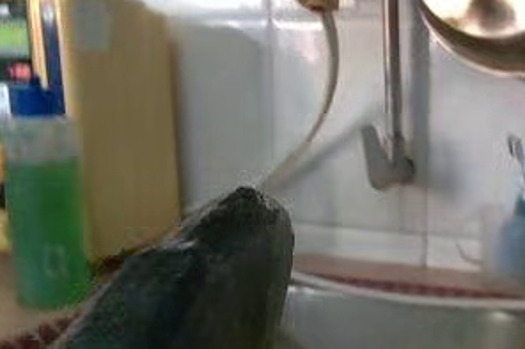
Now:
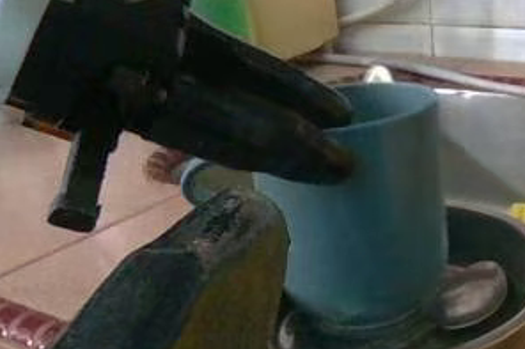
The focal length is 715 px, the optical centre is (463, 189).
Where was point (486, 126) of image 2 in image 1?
[325, 325]
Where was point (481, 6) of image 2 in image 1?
[324, 206]
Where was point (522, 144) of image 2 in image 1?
[359, 343]
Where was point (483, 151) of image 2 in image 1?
out of view
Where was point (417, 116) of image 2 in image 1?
out of view
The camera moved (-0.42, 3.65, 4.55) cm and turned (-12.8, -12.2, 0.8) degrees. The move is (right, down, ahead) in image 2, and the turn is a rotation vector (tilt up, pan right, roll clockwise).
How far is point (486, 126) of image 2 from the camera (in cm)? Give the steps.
In image 1: (325, 325)
Lens distortion: small
Without the rotation = (325, 325) rotated by (12.8, 12.2, -0.8) degrees = (481, 163)
Parallax in y = 163 − 126 = 37 px
Pixels from centre = 163 − 189 = -26 px
Depth = (focal length × move down − pixels from centre × move ahead) ÷ parallax = (715 × 3.65 − (-26) × 4.55) ÷ 37 = (2609.75 − (-118.3)) ÷ 37 = 2728.05 ÷ 37 = 73.7 cm
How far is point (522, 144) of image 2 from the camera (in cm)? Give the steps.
In image 1: (359, 343)
Lens distortion: small
Without the rotation = (359, 343) rotated by (12.8, 12.2, -0.8) degrees = (514, 180)
Parallax in y = 180 − 144 = 36 px
Pixels from centre = 180 − 189 = -9 px
Depth = (focal length × move down − pixels from centre × move ahead) ÷ parallax = (715 × 3.65 − (-9) × 4.55) ÷ 36 = (2609.75 − (-40.95)) ÷ 36 = 2650.7 ÷ 36 = 73.6 cm
